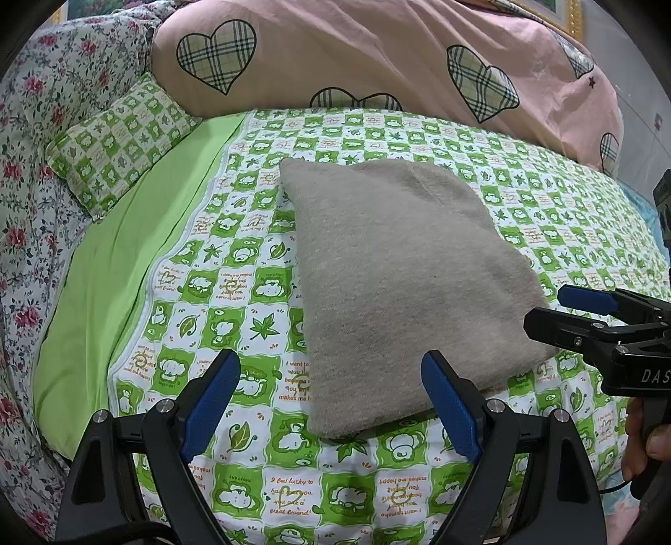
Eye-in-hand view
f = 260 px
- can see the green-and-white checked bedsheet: yes
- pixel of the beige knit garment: column 403, row 285
